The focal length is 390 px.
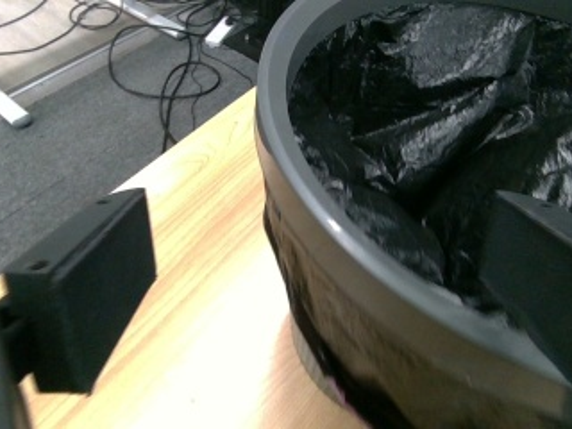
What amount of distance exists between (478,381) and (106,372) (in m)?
0.348

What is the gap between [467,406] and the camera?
107 millimetres

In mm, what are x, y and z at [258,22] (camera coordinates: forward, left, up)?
(1808, 129, 898)

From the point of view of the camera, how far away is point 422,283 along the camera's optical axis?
4.06 inches

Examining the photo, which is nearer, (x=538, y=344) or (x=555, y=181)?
(x=538, y=344)

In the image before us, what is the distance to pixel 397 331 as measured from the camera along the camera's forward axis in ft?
0.339

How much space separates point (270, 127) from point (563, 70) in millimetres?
210

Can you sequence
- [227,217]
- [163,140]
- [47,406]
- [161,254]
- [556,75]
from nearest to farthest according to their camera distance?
[556,75] → [47,406] → [161,254] → [227,217] → [163,140]

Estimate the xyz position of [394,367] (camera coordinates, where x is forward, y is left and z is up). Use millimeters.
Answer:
(123, -35, -49)

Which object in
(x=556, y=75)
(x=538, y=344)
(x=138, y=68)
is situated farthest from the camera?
(x=138, y=68)

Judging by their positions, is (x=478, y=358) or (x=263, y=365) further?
(x=263, y=365)

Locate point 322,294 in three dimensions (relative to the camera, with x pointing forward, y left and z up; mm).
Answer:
(138, -13, -28)

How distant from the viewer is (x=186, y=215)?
455 millimetres

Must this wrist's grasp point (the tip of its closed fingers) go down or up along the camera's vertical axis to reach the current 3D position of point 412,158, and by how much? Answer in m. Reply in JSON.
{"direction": "up", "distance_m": 0.033}

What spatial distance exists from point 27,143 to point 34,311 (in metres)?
1.574

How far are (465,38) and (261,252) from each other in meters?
0.279

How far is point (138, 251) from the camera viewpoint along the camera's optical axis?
0.302ft

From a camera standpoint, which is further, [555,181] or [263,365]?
[263,365]

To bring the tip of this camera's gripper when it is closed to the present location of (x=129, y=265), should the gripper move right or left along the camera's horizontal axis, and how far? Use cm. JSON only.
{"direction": "left", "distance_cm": 4.2}

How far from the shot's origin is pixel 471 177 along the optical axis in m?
0.240

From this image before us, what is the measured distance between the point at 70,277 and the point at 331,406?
1.073 ft

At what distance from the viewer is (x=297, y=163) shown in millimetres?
134

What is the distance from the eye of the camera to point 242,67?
167.0 cm

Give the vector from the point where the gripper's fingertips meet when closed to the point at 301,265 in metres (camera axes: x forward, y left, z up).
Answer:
(0.036, 0.001, -0.023)

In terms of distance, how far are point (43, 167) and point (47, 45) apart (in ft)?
2.407

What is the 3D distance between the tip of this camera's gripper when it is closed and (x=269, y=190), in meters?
0.045

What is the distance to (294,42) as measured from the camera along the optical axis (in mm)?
185
